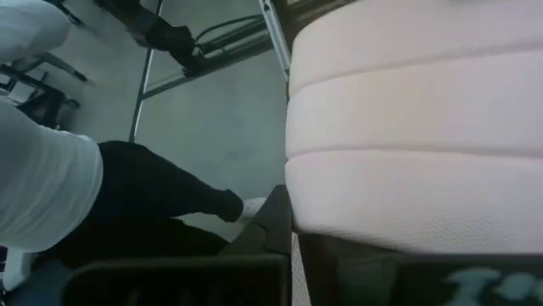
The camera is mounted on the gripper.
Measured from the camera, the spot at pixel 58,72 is 368.5 centimeters away.
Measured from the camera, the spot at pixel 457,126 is 5.6 centimeters away.
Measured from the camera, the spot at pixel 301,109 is 7.9 centimeters away.
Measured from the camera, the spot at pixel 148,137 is 210.2 centimeters away.
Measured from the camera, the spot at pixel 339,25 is 7.5 centimeters away.
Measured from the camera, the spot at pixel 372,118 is 6.4 centimeters away.
